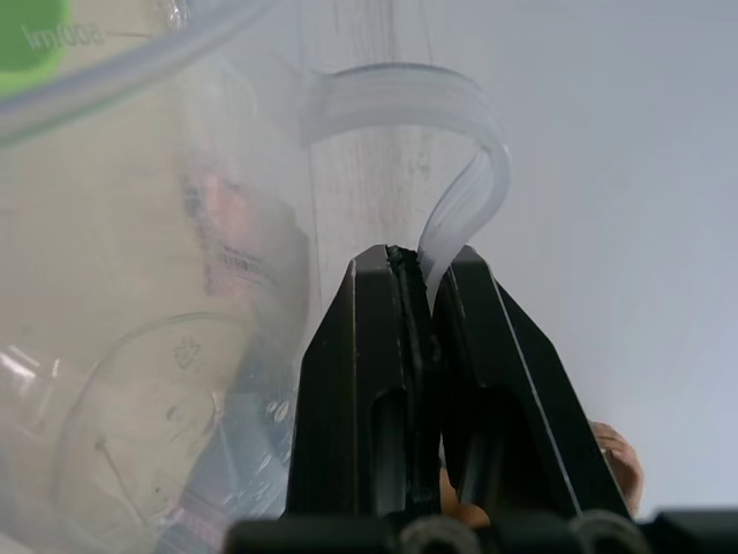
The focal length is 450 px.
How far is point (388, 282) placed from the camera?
7.0 cm

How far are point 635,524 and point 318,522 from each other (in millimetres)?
39

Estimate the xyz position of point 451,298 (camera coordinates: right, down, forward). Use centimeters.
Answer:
(1.3, 0.4, 6.7)

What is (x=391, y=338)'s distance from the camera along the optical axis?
0.06 m

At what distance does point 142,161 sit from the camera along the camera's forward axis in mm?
156

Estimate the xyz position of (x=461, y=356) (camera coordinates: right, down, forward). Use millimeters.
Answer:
(13, 12, 62)

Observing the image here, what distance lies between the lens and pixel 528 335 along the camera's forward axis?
6.4 centimetres

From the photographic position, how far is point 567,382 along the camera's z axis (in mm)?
62

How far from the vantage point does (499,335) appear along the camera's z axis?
0.06 meters

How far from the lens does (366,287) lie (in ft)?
0.23

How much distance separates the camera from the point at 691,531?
5.1 centimetres

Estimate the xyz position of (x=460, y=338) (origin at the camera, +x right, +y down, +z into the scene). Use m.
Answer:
(0.013, 0.009, 0.063)

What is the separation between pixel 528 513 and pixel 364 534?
0.078 ft

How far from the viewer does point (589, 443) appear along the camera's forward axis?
0.06m
